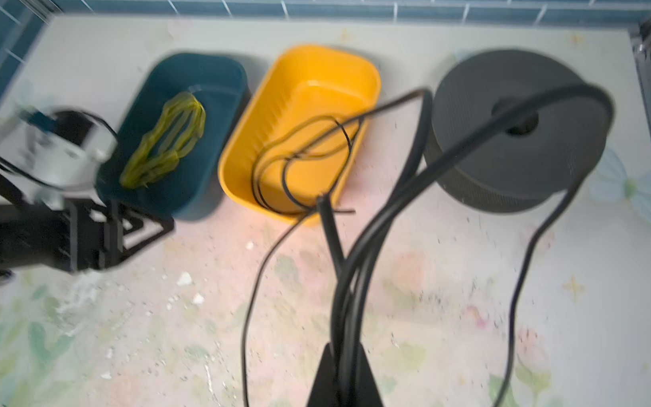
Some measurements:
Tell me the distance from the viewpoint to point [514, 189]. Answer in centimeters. approximately 29.4 cm
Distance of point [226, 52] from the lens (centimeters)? approximately 51.1 cm
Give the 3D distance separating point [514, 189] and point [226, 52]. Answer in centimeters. approximately 51.6 cm
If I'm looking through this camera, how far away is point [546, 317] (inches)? approximately 12.2 in
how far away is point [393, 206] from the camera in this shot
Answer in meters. approximately 0.070 m
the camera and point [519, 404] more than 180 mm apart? yes
